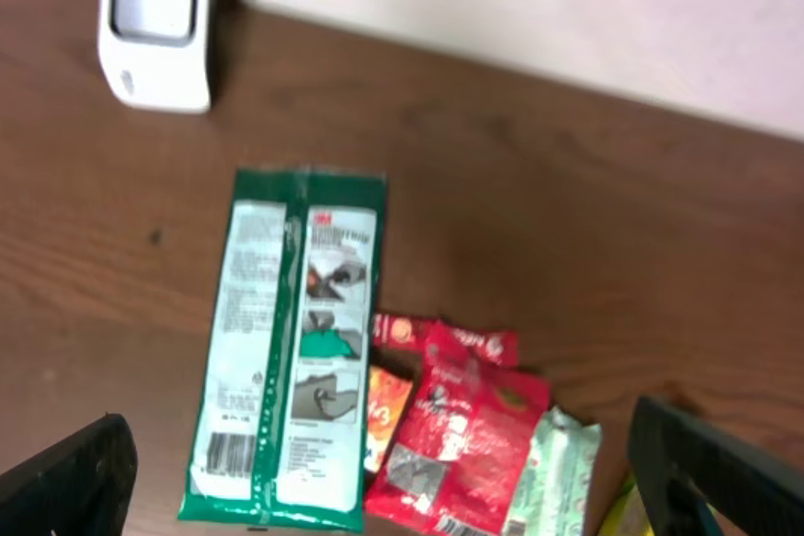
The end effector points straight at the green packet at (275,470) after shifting 0.072 metres left and 0.217 metres down.
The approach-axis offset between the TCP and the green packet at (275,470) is 0.198 metres.
